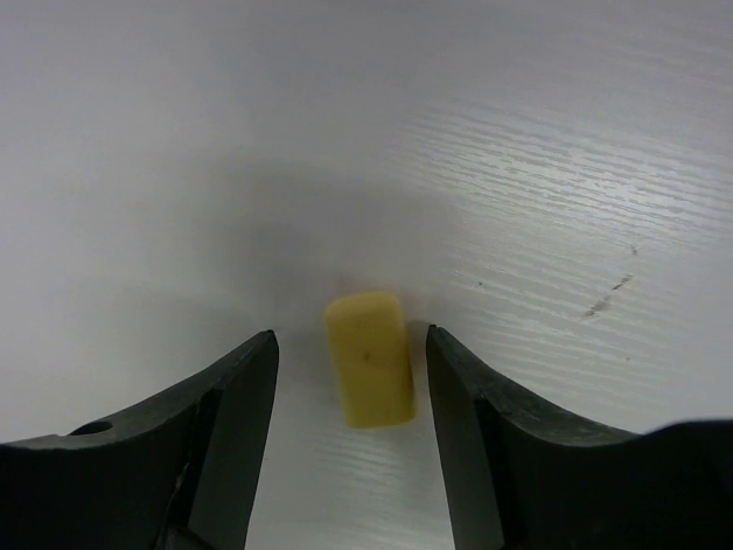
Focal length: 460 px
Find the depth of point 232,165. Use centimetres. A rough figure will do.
Its depth is about 15 cm.
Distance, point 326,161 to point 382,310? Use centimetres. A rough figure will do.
Best guess: 5 cm.
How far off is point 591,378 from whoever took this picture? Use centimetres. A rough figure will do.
Its depth is about 14 cm.
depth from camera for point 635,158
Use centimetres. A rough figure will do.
13 cm from the camera.
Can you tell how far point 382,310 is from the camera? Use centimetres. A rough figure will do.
The camera is 14 cm from point 382,310.
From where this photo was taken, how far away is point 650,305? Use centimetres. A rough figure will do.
Approximately 14 cm.
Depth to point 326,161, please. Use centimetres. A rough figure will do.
Looks like 14 cm.
